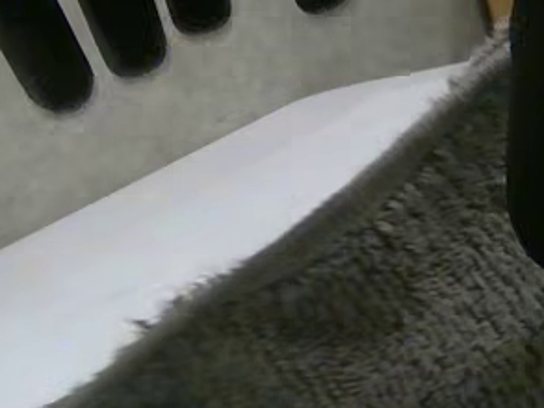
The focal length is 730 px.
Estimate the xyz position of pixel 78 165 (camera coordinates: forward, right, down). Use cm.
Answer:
(65.8, -17.3, -3.5)

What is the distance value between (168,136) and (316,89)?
0.852 ft

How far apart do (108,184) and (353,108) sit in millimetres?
254

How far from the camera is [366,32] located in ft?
3.32

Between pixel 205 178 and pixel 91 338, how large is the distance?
30.4 centimetres

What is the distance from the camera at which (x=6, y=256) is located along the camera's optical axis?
562 millimetres

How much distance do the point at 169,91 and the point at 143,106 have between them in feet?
0.13

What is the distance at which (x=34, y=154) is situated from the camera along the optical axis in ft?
2.05

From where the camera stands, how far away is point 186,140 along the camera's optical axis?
2.481 feet

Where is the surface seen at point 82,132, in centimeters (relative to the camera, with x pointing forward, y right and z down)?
(66.2, -17.1, -6.5)

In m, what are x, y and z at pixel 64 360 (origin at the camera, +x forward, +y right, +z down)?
(0.321, -0.090, 0.068)

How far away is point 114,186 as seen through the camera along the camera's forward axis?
0.68m

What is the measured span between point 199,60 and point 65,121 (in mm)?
184

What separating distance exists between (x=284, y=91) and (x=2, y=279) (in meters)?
0.47

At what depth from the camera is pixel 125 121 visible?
2.291 ft

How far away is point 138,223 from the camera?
1.764ft

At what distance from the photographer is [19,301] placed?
43.2 centimetres

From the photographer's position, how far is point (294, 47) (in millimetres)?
897
